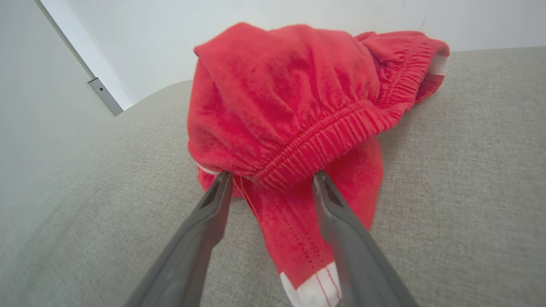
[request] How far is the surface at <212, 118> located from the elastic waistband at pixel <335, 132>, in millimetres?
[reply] 59 mm
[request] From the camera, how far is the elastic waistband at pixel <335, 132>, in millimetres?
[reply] 106 mm
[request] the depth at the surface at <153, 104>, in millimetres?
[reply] 339 mm
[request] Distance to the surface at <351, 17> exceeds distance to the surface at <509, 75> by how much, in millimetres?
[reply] 294 mm
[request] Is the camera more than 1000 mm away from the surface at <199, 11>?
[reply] no
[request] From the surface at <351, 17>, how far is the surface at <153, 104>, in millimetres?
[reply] 413 mm
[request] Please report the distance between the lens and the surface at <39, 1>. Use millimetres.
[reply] 697 mm
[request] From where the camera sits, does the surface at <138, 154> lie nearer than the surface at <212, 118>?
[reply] no
